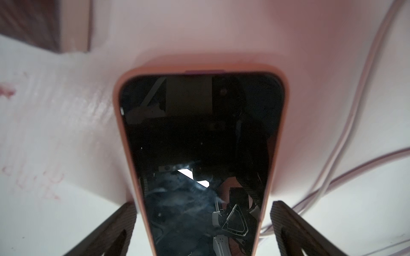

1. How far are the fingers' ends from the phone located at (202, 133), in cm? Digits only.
5.1
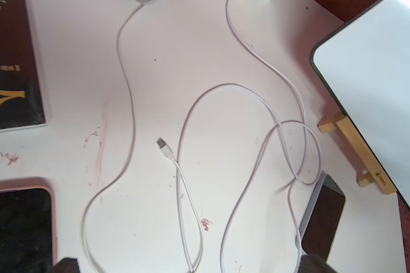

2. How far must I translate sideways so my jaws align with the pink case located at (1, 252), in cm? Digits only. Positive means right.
-16.6
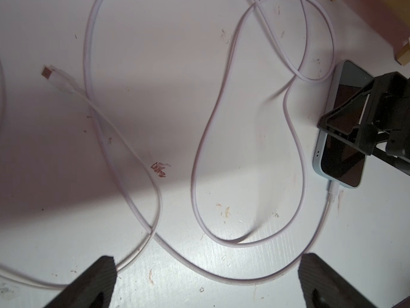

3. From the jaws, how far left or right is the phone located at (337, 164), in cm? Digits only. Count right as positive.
16.3
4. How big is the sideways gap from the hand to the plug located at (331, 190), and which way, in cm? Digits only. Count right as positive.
15.8
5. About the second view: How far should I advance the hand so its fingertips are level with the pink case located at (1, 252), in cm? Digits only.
7.6
